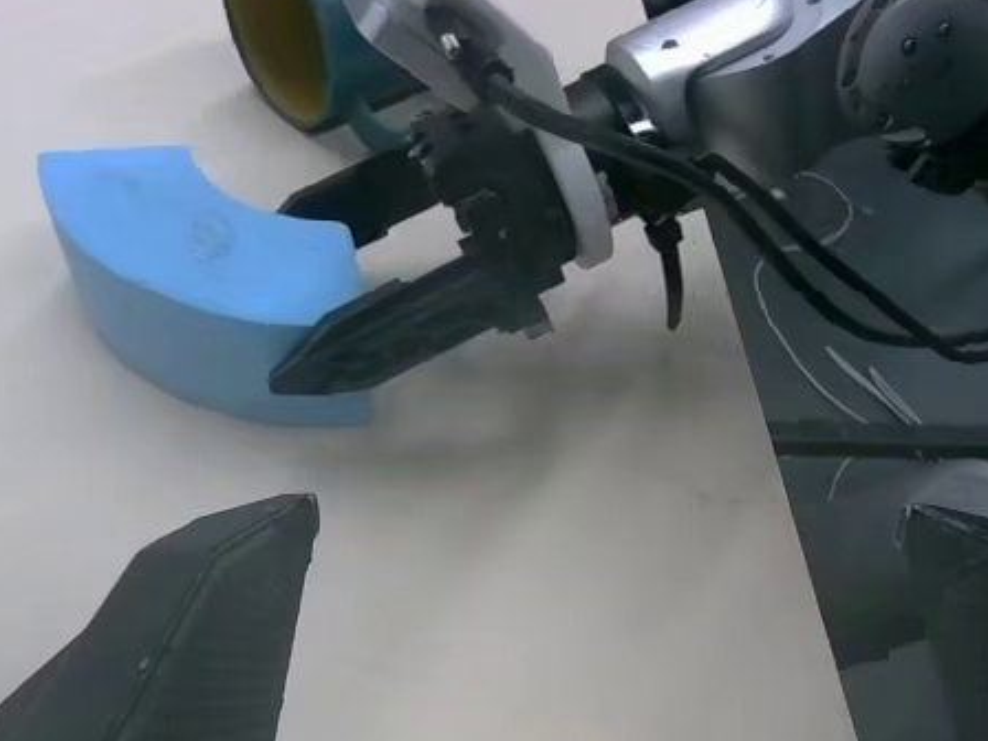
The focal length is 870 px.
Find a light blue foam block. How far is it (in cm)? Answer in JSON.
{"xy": [201, 285], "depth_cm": 26.0}
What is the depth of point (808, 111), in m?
0.272
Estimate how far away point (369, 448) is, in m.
0.284
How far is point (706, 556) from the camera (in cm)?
27.9
